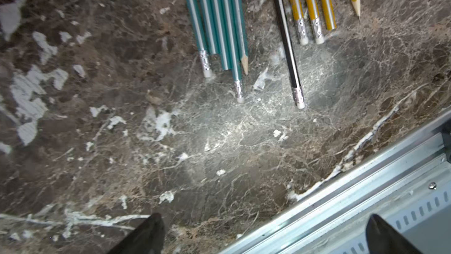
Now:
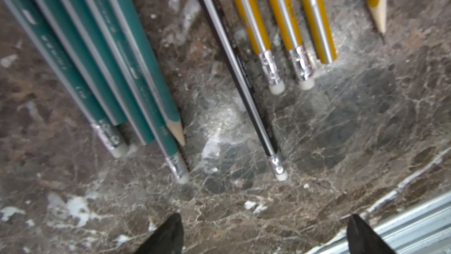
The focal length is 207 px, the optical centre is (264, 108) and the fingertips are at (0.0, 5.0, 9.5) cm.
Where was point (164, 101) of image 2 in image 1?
[244, 42]
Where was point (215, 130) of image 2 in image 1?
[264, 69]
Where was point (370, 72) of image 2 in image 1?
[353, 40]
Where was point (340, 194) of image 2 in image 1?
[336, 130]
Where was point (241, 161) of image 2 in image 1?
[276, 94]
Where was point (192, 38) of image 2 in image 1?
[262, 9]
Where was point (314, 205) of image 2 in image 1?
[318, 138]
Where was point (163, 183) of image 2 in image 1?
[224, 106]
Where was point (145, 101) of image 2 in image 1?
[234, 40]
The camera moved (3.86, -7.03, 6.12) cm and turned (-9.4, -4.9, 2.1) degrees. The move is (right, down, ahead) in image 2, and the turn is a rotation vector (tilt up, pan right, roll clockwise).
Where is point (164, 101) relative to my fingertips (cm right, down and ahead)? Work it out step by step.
In image 1: (244, 42)
Lens distortion: small
With the camera's turn undone = (244, 42) rotated by (9.4, 4.9, -2.1) degrees = (258, 3)
Disparity in y = 3 − 101 = -98 px
Pixels from centre = 3 − 108 = -105 px
Depth = (focal length × move down − pixels from centre × move ahead) ÷ disparity = (207 × (-7.03) − (-105) × 6.12) ÷ (-98) = (-1455.21 − (-642.6)) ÷ (-98) = -812.61 ÷ (-98) = 8.3 cm
Right of the camera = (x − centre x) × depth ÷ focal length = (164 − 264) × 8.3 ÷ 207 = -4.0 cm
Down from the camera = (y − centre y) × depth ÷ focal length = (101 − 108) × 8.3 ÷ 207 = -0.3 cm
From the fingertips = (right, down, depth) − fingertips = (-4.0, -0.3, 8.3) − (0.0, 5.0, 9.5) = (-4.0, -5.3, -1.2) cm
Would closing now pinch that exact spot? no
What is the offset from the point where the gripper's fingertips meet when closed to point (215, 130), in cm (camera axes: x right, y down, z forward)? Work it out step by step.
In image 1: (264, 69)
Lens distortion: small
With the camera's turn undone = (264, 69) rotated by (9.4, 4.9, -2.1) degrees = (280, 32)
Disparity in y = 32 − 130 = -98 px
Pixels from centre = 32 − 108 = -76 px
Depth = (focal length × move down − pixels from centre × move ahead) ÷ disparity = (207 × (-7.03) − (-76) × 6.12) ÷ (-98) = (-1455.21 − (-465.12)) ÷ (-98) = -990.09 ÷ (-98) = 10.1 cm
Right of the camera = (x − centre x) × depth ÷ focal length = (215 − 264) × 10.1 ÷ 207 = -2.4 cm
Down from the camera = (y − centre y) × depth ÷ focal length = (130 − 108) × 10.1 ÷ 207 = 1.1 cm
From the fingertips = (right, down, depth) − fingertips = (-2.4, 1.1, 10.1) − (0.0, 5.0, 9.5) = (-2.4, -3.9, 0.6) cm
Would closing now pinch that exact spot? no
